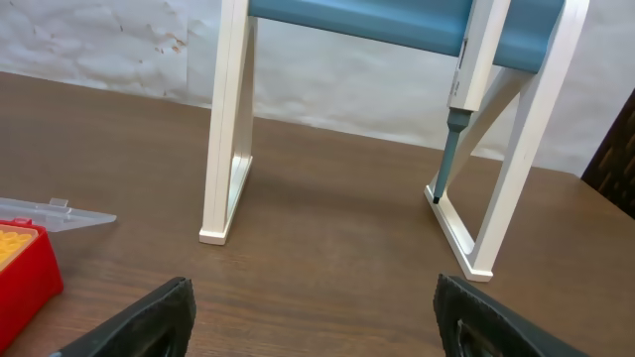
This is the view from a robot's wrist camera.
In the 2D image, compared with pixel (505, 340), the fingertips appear higher.
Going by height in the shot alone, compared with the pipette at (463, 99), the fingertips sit lower.
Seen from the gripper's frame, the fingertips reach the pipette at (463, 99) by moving 4.7 inches right, 0.3 inches up and 8.0 inches forward.
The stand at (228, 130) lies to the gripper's left.
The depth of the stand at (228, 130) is 11.6 inches.
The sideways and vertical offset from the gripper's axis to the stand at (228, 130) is 3.3 inches left and 0.9 inches down.
